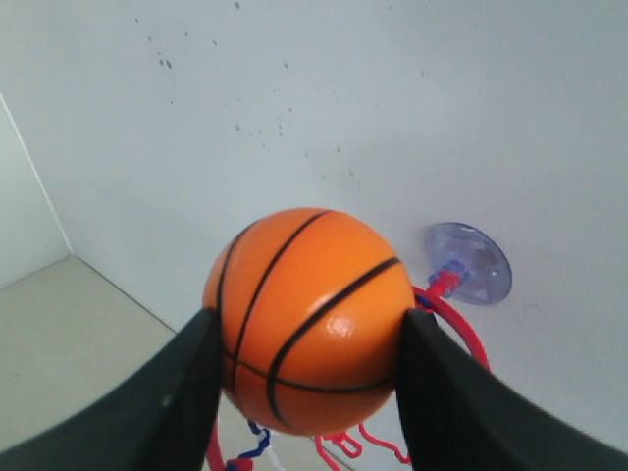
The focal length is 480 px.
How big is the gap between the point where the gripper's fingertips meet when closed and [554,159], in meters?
0.104

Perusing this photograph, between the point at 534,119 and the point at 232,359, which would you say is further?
the point at 534,119

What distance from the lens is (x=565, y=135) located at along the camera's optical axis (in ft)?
0.511

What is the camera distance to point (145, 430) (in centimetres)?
6.9

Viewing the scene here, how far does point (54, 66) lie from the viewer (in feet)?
1.555

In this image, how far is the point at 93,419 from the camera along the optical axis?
0.238ft

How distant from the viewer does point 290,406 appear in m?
0.104

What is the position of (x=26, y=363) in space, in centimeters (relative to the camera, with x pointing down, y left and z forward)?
(17.4, 33.6, 57.5)

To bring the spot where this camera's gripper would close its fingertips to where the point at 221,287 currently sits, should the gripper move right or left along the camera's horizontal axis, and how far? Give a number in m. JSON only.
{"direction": "left", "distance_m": 0.021}

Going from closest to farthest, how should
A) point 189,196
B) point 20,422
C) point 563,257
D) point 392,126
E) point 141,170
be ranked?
point 563,257 < point 392,126 < point 189,196 < point 141,170 < point 20,422

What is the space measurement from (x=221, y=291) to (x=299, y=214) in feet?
0.088

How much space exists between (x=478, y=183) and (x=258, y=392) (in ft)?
0.400

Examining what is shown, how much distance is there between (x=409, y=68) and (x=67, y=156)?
51.3 cm

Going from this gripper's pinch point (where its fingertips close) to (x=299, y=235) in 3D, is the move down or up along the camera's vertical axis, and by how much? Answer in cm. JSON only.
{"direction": "up", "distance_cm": 2.7}

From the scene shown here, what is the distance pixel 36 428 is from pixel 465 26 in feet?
1.728

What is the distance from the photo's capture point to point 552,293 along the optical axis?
18.4 cm

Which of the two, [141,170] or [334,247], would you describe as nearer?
[334,247]

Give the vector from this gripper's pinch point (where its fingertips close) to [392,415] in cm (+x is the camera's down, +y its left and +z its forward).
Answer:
(8.9, -4.9, 17.5)

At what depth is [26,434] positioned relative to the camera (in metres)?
0.473

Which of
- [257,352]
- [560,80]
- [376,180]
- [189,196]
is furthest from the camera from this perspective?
[189,196]

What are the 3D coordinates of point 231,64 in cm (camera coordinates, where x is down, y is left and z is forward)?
(-8.4, 4.5, 26.8)

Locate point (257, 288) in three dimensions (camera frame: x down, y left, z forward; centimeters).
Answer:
(1.6, 1.2, 10.5)

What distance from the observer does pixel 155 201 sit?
1.428 feet

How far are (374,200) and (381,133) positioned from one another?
0.035 m

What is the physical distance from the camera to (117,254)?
0.610 m

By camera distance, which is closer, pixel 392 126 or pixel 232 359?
pixel 232 359

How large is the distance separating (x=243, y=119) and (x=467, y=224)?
0.145 m
